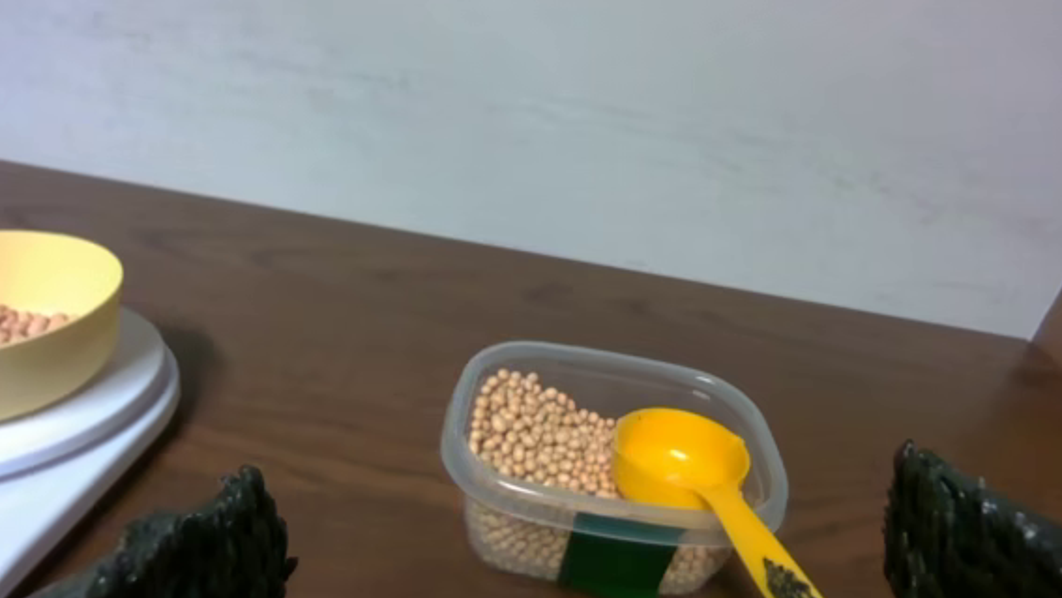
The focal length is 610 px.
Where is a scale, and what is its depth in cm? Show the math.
Location: (55, 454)
Edges: (7, 420), (94, 503)
Size in pixels = √((94 - 7)² + (503 - 420)²) = 120 px
Real size ≈ 5.3 cm
Depth = focal length × real size / size in pixels = 610 × 5.3 / 120 = 26.9 cm
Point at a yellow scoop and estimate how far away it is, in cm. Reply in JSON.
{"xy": [682, 462], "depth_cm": 29.2}
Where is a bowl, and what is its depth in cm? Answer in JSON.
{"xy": [45, 272], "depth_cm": 31.8}
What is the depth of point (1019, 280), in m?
0.650
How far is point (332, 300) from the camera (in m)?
0.478
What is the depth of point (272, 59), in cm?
54.0
